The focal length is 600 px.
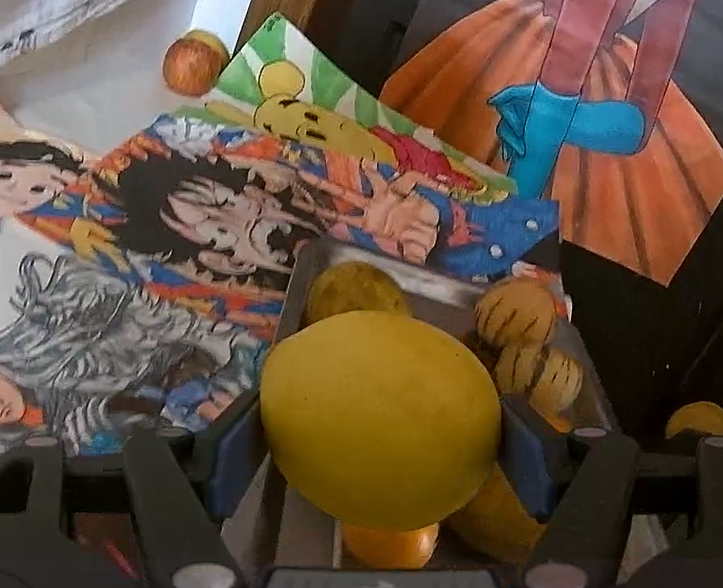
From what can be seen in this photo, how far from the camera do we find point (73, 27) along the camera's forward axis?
40.6cm

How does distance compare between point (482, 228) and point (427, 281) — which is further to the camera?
point (482, 228)

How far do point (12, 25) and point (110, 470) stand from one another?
0.390 metres

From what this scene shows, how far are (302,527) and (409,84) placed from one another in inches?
31.11

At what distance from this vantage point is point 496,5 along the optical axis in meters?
0.808

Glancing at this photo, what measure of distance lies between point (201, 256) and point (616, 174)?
76.6 cm

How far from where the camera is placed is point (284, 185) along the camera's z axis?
0.483m

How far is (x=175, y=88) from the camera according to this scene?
0.581 meters

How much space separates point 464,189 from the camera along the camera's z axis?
522 mm

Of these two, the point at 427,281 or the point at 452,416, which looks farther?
the point at 427,281

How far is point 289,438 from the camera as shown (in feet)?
0.428

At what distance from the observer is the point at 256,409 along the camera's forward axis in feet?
0.446

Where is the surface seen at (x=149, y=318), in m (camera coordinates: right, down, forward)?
(-0.104, 0.013, 0.283)

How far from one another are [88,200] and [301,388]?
0.282m

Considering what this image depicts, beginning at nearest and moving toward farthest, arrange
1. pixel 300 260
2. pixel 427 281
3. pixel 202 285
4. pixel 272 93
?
pixel 202 285 → pixel 300 260 → pixel 427 281 → pixel 272 93

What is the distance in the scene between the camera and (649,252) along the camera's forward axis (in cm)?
95.3

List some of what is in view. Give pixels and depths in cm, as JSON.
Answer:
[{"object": "lemon", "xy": [379, 417], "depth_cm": 12.5}]

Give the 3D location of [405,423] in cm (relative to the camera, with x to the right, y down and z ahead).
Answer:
(0.9, 2.7, 12.4)
